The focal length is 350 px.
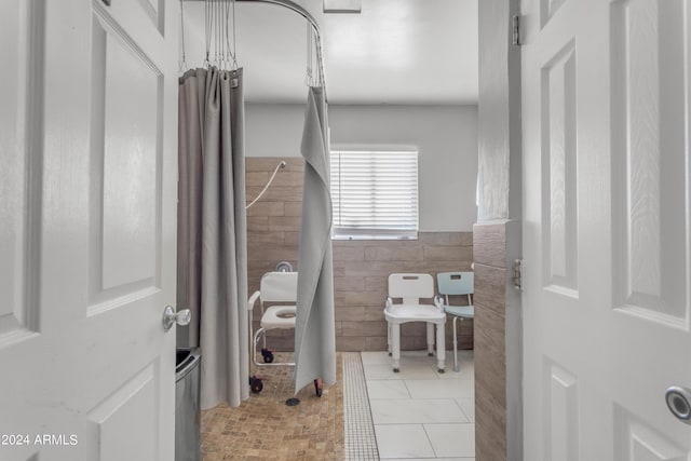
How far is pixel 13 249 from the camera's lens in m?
0.49

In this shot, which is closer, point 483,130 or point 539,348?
point 539,348

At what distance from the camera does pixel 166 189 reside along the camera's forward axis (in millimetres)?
999

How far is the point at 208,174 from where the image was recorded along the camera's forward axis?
154 centimetres

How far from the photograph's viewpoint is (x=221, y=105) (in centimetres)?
161

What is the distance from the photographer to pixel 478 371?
1.41 m

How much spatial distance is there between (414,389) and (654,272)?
2329 mm

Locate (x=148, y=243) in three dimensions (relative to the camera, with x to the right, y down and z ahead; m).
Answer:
(-0.51, 0.03, 0.90)

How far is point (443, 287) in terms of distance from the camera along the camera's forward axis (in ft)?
11.1

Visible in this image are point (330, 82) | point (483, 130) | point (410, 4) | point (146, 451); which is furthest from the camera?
point (330, 82)

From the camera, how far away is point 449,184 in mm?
3602

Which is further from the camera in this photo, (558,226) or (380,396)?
(380,396)

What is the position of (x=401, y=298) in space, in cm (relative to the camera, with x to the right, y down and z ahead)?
(56, 68, 347)

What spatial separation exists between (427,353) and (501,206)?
2576 mm

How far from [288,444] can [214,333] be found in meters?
0.83

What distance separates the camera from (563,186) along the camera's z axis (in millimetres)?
894

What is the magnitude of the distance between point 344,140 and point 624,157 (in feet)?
9.98

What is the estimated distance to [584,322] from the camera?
0.79 meters

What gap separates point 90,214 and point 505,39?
4.31 feet

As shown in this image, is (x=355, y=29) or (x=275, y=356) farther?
(x=275, y=356)

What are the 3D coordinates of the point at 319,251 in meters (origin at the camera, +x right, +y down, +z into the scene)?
(-0.15, 0.11, 1.92)

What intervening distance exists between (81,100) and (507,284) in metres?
1.21

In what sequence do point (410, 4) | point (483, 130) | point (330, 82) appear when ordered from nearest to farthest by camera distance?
point (483, 130), point (410, 4), point (330, 82)
